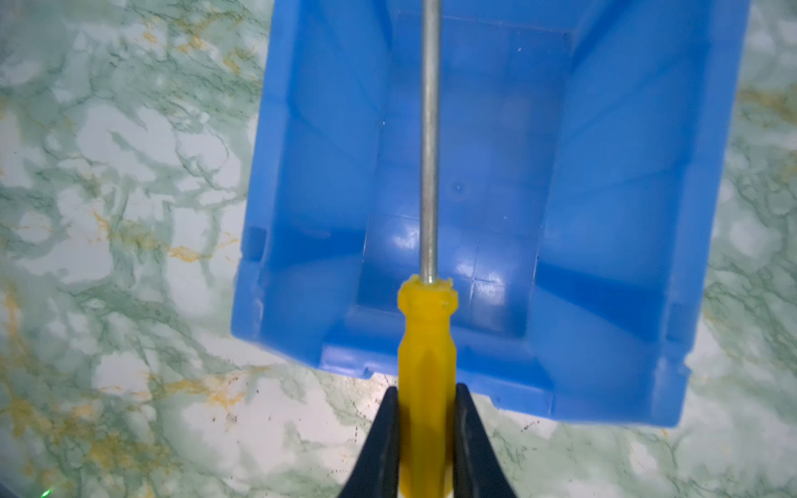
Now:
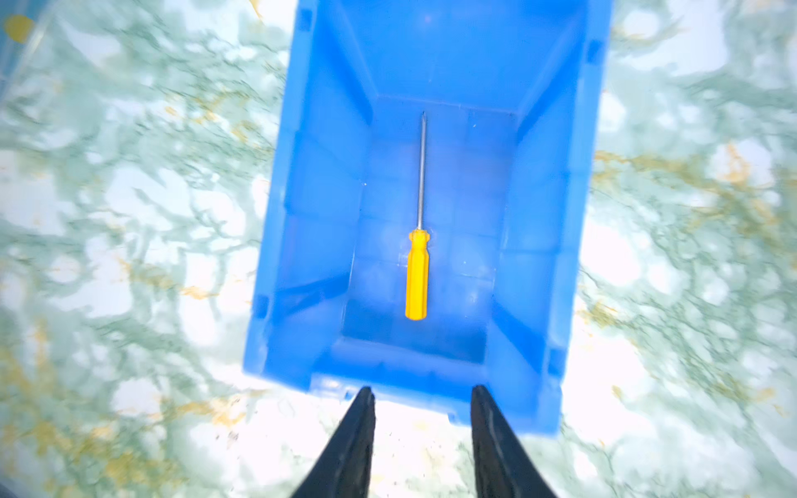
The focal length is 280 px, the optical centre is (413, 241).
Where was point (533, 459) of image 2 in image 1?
[579, 449]
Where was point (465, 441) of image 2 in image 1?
[500, 428]
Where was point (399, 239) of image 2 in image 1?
hidden
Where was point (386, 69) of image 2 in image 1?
out of view
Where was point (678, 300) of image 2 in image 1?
[765, 265]
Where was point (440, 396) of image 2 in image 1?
[482, 375]
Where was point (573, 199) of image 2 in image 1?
[714, 82]
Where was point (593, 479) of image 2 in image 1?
[652, 474]
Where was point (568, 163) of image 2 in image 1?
[705, 31]
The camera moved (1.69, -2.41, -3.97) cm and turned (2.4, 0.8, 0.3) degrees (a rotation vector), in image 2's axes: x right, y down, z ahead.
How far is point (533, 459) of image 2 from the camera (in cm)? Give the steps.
In image 1: (579, 449)
Lens distortion: small, but non-square pixels can throw off triangulation
Depth ≈ 23.4 cm
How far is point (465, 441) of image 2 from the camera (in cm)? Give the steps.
In image 1: (500, 428)
Lens distortion: small, but non-square pixels can throw off triangulation
Depth ≈ 23.8 cm
